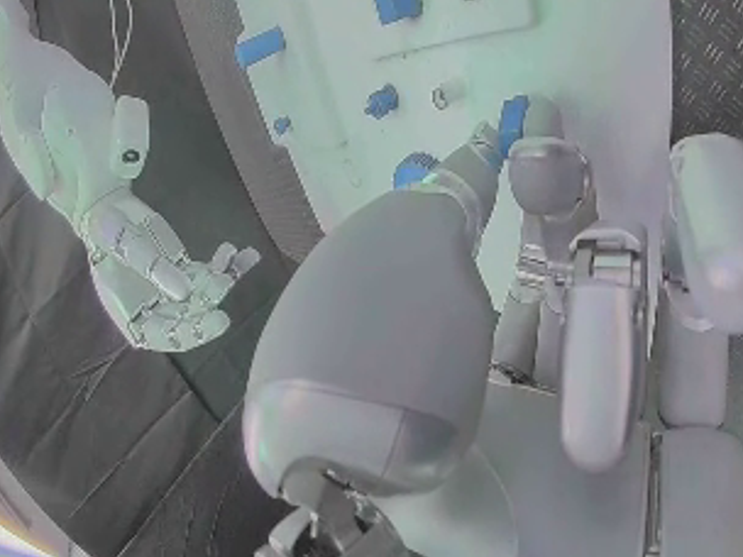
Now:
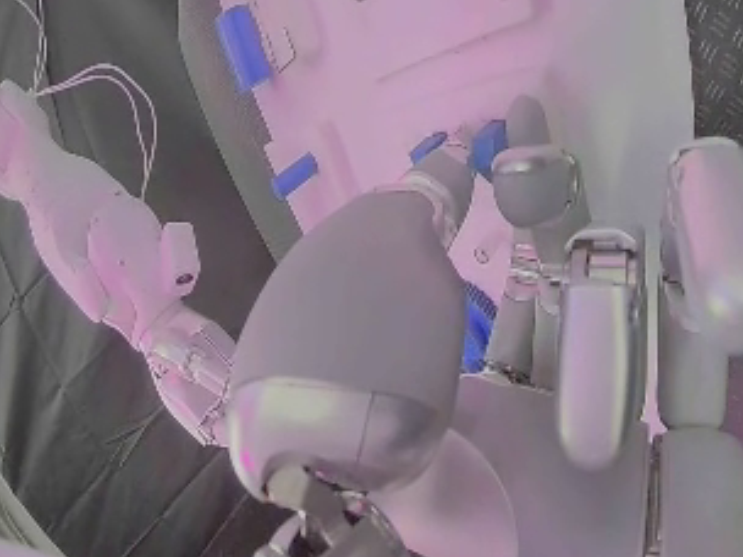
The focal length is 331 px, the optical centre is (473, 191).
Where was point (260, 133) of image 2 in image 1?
[235, 29]
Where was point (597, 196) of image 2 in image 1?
[564, 13]
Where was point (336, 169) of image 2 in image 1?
[303, 44]
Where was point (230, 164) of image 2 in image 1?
[207, 79]
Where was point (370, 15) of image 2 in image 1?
out of view
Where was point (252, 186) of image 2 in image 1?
[226, 98]
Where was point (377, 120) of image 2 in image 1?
out of view
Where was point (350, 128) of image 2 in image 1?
out of view
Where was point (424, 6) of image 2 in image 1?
out of view
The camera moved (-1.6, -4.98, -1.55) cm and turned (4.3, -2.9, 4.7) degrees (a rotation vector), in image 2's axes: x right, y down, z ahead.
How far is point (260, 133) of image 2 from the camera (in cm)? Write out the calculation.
Same point in image 1: (235, 29)
Lens distortion: too large to triangulate
Estimated depth ≈ 36.4 cm
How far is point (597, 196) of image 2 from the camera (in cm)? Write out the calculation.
Same point in image 1: (564, 13)
Lens distortion: too large to triangulate
Estimated depth ≈ 13.3 cm
